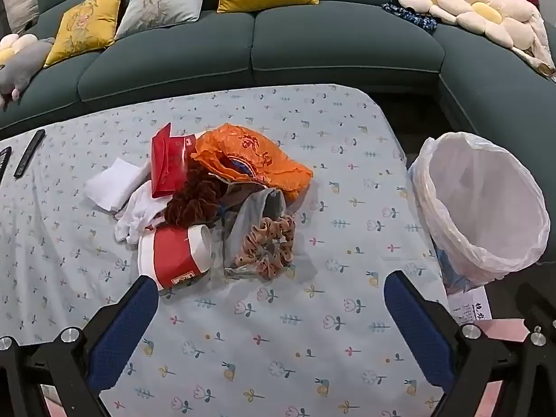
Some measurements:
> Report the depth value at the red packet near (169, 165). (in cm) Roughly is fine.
35 centimeters
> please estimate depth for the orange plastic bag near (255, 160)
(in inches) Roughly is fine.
13 inches
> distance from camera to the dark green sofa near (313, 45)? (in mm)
794 millimeters
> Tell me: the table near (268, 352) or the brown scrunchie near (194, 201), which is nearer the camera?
The table
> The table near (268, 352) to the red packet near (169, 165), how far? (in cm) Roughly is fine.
26 centimeters
